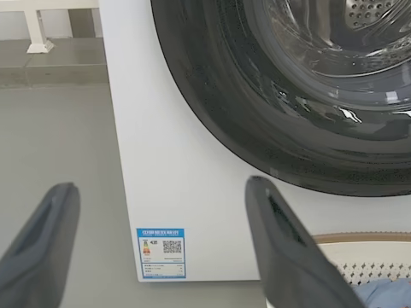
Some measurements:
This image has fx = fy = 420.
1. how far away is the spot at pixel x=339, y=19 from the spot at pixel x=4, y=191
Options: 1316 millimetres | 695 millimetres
695 millimetres
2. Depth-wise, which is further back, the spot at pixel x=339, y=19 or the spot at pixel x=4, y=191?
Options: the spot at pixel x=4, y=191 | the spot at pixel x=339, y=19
the spot at pixel x=4, y=191
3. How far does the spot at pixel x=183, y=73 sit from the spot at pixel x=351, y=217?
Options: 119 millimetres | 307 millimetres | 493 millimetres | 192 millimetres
307 millimetres
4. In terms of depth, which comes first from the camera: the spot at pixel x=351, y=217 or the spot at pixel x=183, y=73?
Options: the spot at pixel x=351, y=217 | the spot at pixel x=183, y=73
the spot at pixel x=183, y=73
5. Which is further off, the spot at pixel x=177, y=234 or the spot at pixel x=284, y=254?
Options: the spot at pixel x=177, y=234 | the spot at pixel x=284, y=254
the spot at pixel x=177, y=234
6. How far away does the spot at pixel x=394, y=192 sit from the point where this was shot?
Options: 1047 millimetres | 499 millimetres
499 millimetres
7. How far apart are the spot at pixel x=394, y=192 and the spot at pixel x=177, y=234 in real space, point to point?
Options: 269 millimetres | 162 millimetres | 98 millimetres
269 millimetres
